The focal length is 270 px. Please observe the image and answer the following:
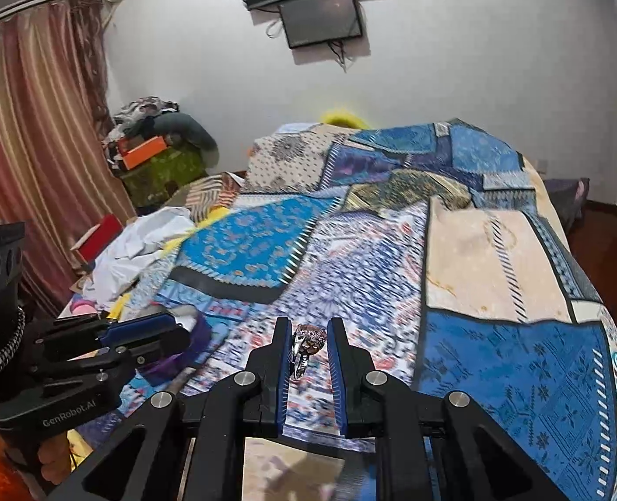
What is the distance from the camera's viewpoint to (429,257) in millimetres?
268

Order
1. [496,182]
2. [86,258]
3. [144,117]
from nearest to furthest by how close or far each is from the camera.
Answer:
[496,182] < [86,258] < [144,117]

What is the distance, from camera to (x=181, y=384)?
188 mm

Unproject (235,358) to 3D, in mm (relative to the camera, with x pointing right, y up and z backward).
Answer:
(-62, -92, -212)

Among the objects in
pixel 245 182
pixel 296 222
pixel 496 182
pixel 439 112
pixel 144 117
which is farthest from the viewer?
pixel 144 117

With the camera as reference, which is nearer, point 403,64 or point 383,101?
point 403,64

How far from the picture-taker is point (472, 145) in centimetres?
59.2

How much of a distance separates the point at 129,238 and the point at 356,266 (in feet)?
2.933

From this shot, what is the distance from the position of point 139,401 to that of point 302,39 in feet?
4.993

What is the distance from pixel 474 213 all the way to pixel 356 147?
0.453 metres

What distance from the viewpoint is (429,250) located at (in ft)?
0.898

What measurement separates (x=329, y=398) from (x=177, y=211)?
1.067m

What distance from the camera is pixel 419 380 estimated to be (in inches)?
6.28

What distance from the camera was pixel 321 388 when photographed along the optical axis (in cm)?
17.2

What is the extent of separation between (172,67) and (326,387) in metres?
2.055

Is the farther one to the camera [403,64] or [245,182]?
[403,64]

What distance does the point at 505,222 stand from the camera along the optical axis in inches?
11.85

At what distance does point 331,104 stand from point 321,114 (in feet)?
0.269

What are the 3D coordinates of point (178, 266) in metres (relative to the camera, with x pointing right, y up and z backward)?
(-0.201, -0.024, -0.386)

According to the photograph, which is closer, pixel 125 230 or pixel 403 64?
pixel 125 230

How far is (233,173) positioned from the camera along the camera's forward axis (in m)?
1.080

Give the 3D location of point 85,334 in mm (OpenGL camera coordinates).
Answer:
(-155, -57, -133)

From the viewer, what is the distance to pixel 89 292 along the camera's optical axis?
2.300 feet
